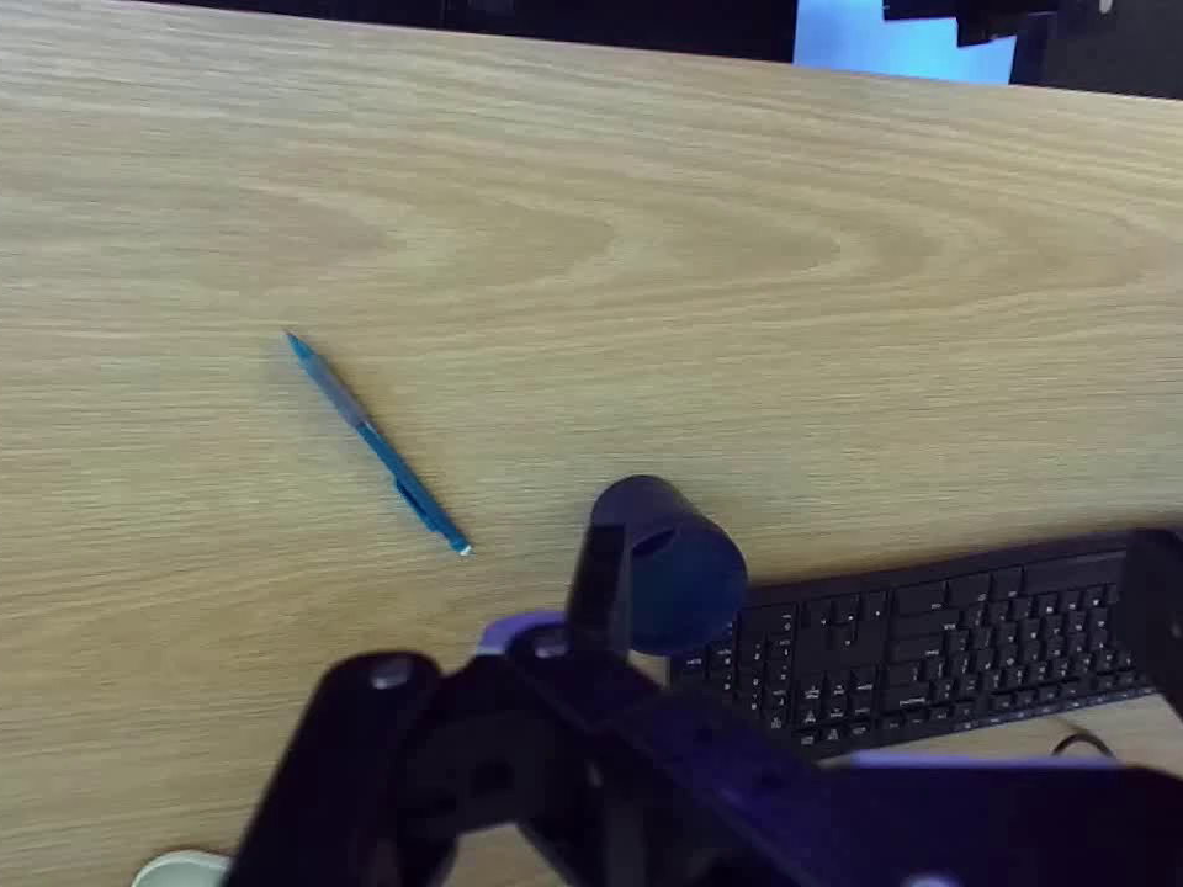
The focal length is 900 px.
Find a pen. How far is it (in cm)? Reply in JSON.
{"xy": [332, 386], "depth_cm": 42.9}
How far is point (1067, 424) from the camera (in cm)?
57.5
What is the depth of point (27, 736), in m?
0.46
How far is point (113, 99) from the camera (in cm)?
36.9
